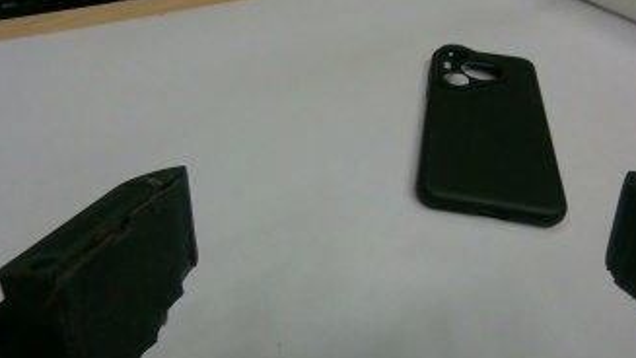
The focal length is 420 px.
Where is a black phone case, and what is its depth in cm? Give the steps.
Position in the image: (489, 135)
Edge pixels: (422, 126), (552, 142)
Size in pixels = sqrt((552 - 422)**2 + (142 - 126)**2) = 131 px
Physical size ~ 7.7 cm
Distance = focal length * physical size / size in pixels = 420 * 7.7 / 131 = 24.7 cm
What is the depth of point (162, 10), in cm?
42.0
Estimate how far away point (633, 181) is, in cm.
8.2
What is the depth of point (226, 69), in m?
0.310
